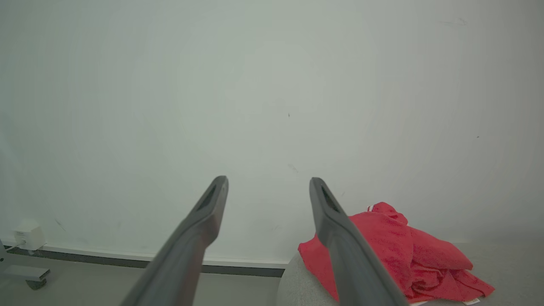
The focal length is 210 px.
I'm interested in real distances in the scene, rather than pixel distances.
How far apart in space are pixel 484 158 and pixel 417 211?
245mm

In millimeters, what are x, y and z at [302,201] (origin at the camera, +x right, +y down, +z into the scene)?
(107, 109, 686)

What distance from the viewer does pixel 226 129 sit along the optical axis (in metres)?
0.623

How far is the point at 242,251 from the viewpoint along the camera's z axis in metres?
0.772

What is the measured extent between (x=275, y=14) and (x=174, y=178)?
56.5 centimetres

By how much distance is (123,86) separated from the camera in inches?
23.68

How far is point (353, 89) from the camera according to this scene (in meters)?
0.562

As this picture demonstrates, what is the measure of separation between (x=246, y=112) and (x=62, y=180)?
0.718 meters

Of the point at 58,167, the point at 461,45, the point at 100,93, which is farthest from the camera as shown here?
the point at 58,167

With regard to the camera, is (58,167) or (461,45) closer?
(461,45)

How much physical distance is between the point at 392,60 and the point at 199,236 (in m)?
0.650

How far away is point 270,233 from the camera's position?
73.7 centimetres

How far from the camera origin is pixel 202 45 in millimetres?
553

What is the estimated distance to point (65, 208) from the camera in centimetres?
76.3

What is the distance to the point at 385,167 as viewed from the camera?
2.056 feet

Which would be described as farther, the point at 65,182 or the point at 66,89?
the point at 65,182

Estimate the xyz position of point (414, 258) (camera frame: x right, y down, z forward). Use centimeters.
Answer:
(20.3, 12.7, 28.4)

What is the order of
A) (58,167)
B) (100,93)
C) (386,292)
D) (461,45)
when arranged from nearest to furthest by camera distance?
(386,292), (461,45), (100,93), (58,167)

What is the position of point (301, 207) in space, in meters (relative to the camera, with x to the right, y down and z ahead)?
(0.104, 0.130, 0.693)

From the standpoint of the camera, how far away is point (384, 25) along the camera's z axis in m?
0.507

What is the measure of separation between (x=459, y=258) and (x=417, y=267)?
64 mm

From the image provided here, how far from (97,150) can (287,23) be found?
704 millimetres

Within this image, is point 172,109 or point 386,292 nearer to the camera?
point 386,292
